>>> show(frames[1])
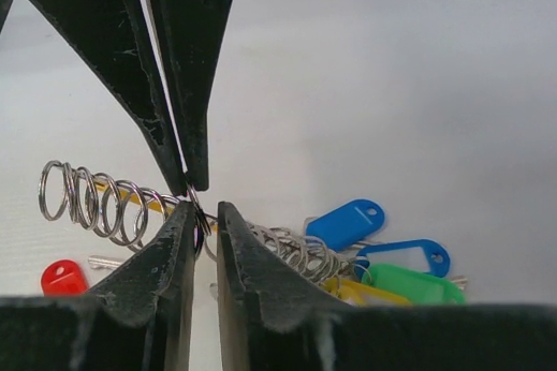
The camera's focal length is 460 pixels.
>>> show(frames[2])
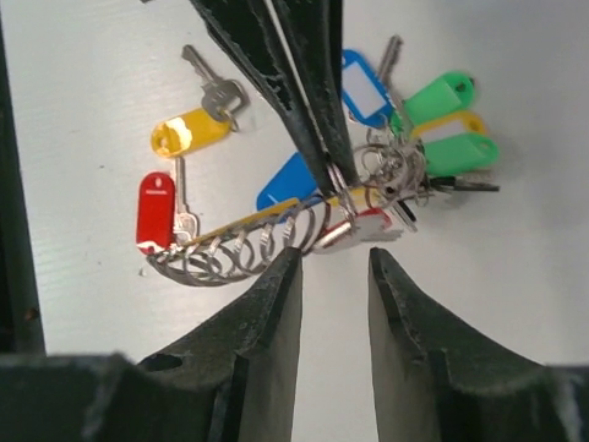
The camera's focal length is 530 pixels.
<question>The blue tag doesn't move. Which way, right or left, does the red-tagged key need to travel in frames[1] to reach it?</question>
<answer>right</answer>
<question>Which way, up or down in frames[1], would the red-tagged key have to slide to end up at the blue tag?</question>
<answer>up</answer>
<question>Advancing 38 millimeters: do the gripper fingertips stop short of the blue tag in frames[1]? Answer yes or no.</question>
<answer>yes</answer>
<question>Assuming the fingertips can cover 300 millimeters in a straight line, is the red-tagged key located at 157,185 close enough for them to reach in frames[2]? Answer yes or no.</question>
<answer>yes</answer>
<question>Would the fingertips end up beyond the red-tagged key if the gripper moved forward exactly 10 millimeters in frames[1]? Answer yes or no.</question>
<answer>no</answer>
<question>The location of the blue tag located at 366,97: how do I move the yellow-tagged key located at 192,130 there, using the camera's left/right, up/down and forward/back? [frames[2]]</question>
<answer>99 millimeters right, 16 millimeters up, 16 millimeters back</answer>
